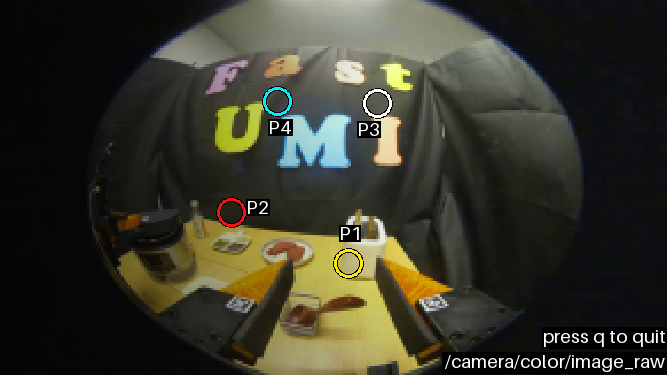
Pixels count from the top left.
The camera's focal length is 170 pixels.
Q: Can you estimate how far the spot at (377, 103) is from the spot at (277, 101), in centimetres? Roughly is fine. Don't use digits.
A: fifty-five centimetres
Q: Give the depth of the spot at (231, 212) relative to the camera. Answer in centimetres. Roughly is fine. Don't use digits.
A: eighty-one centimetres
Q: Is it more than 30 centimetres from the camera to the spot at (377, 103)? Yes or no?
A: yes
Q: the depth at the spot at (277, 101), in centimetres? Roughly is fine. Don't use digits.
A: seventy-five centimetres
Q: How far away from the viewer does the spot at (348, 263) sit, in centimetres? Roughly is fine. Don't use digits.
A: forty-three centimetres
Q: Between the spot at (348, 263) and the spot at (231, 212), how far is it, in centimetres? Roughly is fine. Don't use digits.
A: seventy-four centimetres
